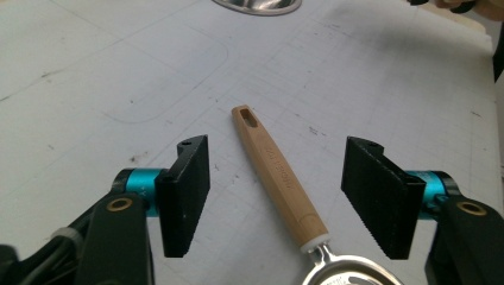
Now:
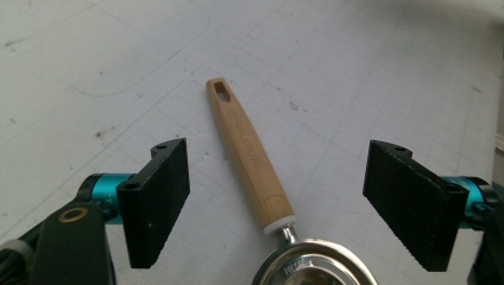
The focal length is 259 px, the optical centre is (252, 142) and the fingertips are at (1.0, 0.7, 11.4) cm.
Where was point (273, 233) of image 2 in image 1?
[311, 251]
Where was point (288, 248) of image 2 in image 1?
[328, 266]
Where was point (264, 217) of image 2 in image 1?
[301, 235]
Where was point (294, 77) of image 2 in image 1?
[310, 104]
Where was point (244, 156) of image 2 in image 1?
[276, 177]
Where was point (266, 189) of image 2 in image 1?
[301, 208]
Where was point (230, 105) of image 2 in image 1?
[257, 130]
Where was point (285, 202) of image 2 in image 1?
[319, 221]
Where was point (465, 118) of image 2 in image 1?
[469, 140]
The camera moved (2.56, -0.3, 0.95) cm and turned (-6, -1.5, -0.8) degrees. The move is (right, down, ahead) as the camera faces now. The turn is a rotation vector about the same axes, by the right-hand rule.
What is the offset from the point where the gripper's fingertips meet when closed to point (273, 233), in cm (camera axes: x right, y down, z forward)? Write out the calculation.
Same point in image 1: (311, 251)
Lens distortion: small
Without the rotation = (311, 251) rotated by (6, 1.5, 0.8) degrees = (315, 222)
Parallax in x = 315 - 273 = 42 px
Pixels from centre = 315 - 252 = 63 px
Depth = (focal length · move right - pixels from centre · move ahead) / parallax = (259 · 2.56 - 63 · 0.95) / 42 = (663.04 - 59.85) / 42 = 603.19 / 42 = 14.4 cm
Right of the camera = (x - centre x) · depth / focal length = (273 - 252) · 14.4 / 259 = 1.2 cm
Down from the camera = (y - centre y) · depth / focal length = (233 - 142) · 14.4 / 259 = 5.1 cm
Offset = (right, down, depth) - fingertips = (1.2, 5.1, 14.4) - (1.0, 0.7, 11.4) = (0.2, 4.4, 3.0) cm
Between the fingers? no
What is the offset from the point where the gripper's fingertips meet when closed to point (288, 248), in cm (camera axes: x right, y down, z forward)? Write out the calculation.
Same point in image 1: (328, 266)
Lens distortion: small
Without the rotation = (328, 266) rotated by (6, 1.5, 0.8) degrees = (330, 236)
Parallax in x = 330 - 288 = 42 px
Pixels from centre = 330 - 252 = 78 px
Depth = (focal length · move right - pixels from centre · move ahead) / parallax = (259 · 2.56 - 78 · 0.95) / 42 = (663.04 - 74.1) / 42 = 588.94 / 42 = 14.0 cm
Right of the camera = (x - centre x) · depth / focal length = (288 - 252) · 14.0 / 259 = 1.9 cm
Down from the camera = (y - centre y) · depth / focal length = (248 - 142) · 14.0 / 259 = 5.7 cm
Offset = (right, down, depth) - fingertips = (1.9, 5.7, 14.0) - (1.0, 0.7, 11.4) = (0.9, 5.0, 2.6) cm
Between the fingers? no
